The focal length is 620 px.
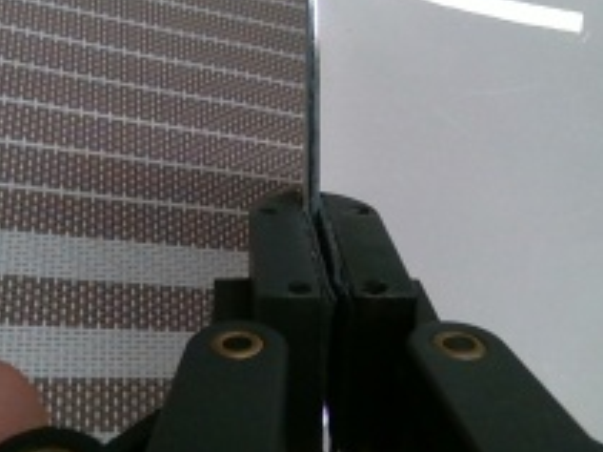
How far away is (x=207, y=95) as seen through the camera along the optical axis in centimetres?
18.8

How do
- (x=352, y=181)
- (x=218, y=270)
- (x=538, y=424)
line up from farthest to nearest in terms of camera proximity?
(x=218, y=270)
(x=352, y=181)
(x=538, y=424)

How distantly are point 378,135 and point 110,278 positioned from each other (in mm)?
71

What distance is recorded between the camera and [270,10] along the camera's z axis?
0.220 m

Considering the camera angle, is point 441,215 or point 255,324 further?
point 441,215

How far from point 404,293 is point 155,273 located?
90 millimetres

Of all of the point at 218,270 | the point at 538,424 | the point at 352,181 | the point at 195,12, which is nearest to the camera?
the point at 538,424

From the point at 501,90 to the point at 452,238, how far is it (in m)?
0.047

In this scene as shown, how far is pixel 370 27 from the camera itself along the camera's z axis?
152mm

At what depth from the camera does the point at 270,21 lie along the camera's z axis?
0.217 metres

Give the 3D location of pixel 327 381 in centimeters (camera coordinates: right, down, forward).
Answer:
(0.3, 2.0, 8.1)

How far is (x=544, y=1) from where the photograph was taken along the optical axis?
174 millimetres

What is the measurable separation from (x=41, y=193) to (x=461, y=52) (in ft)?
0.364

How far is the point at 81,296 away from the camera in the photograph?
0.141 metres

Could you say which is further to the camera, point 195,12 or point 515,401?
point 195,12

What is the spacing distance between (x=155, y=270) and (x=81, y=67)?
2.55 inches

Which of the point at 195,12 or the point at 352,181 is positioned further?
the point at 195,12

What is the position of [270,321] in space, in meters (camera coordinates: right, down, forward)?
(-0.004, 0.012, 0.076)

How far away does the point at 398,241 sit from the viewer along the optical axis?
131 mm

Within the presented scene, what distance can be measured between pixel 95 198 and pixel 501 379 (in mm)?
117

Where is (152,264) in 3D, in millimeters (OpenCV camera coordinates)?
(-37, 10, 153)

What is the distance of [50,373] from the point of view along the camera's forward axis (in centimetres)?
13.0

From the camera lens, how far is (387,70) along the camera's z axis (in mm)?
149
